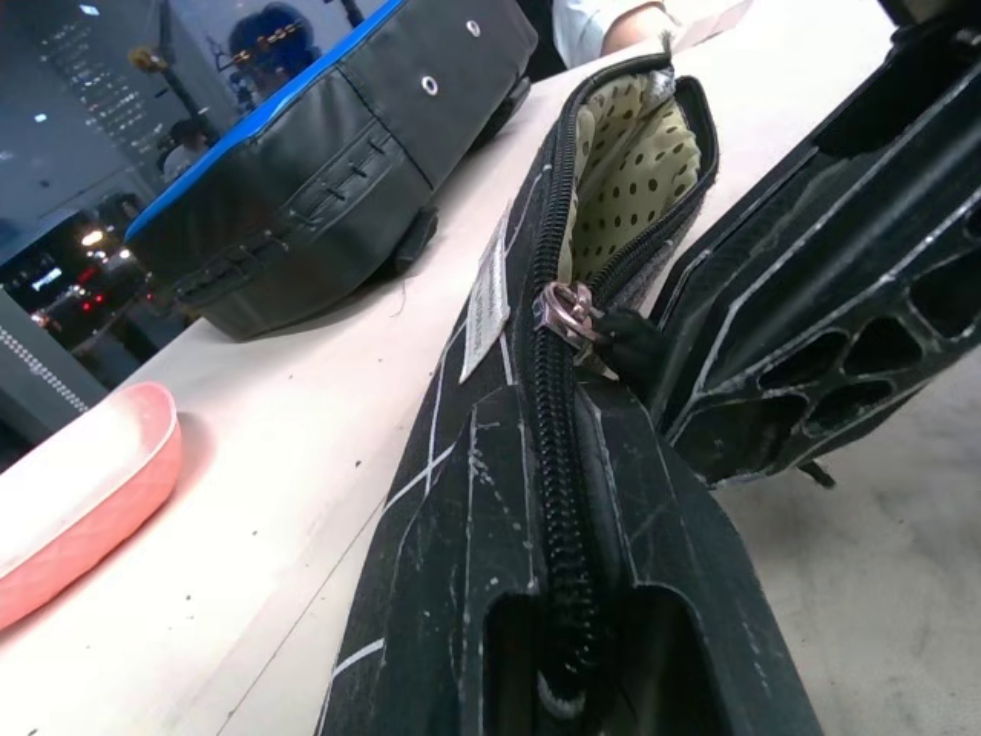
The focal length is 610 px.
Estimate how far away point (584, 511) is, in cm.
6.5
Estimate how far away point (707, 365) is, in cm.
8.0
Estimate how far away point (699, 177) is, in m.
0.154
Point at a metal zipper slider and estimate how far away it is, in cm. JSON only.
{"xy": [563, 307], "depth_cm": 9.2}
